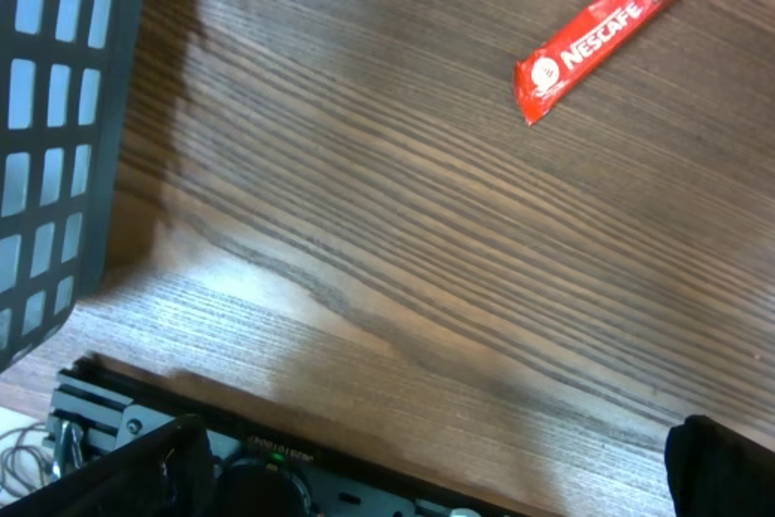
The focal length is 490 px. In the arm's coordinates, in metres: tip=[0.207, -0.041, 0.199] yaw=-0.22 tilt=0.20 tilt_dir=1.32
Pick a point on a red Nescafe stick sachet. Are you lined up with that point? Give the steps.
Red Nescafe stick sachet: at (592, 36)
Spot straight below the gripper: (443, 236)
Gap right in the image ≈ 0.080 m
Gap up in the image ≈ 0.113 m
Image right, in the arm's axes = (cos(yaw), sin(yaw)) = (cos(-0.22), sin(-0.22)) = (0.976, -0.218)
Image up, in the arm's axes = (-sin(yaw), cos(yaw)) = (0.218, 0.976)
Move = gap right * image right + gap up * image up = 0.080 * (0.976, -0.218) + 0.113 * (0.218, 0.976) = (0.103, 0.093) m
Goal = tip + move = (0.207, -0.041) + (0.103, 0.093) = (0.310, 0.052) m
Distance to move = sqrt(0.103^2 + 0.093^2) = 0.139 m
Lined up (within 0.02 m)? 0.139 >= 0.02, so no
